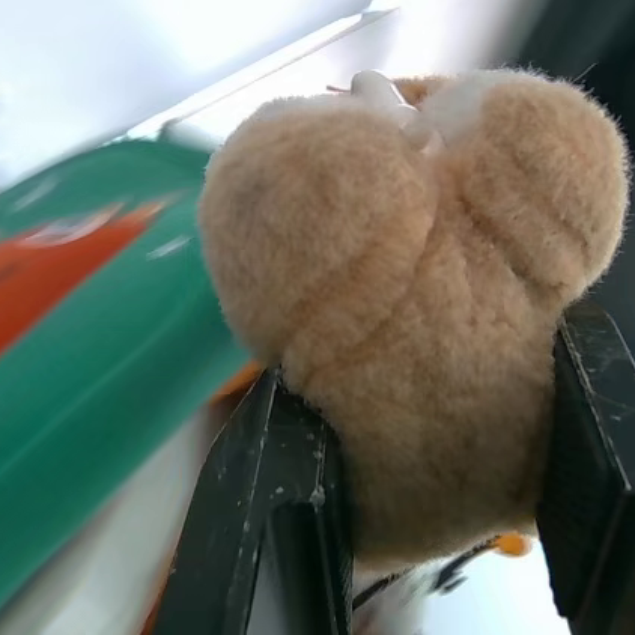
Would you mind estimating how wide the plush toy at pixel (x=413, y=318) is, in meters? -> approximately 0.048 m
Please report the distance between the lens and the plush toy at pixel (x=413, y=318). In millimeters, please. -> approximately 68 mm
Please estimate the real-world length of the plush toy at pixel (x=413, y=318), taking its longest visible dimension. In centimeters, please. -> approximately 7.6 cm
